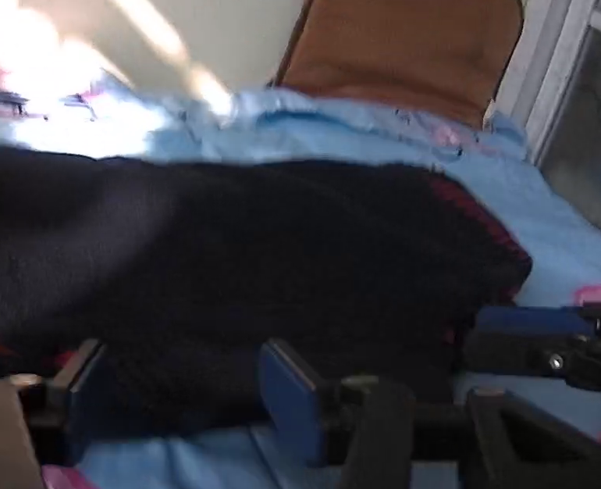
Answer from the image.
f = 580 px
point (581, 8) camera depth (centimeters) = 73.7
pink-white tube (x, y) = Not found
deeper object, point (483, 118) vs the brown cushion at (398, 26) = point (483, 118)
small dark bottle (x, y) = No small dark bottle in view
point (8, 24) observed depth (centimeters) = 47.8
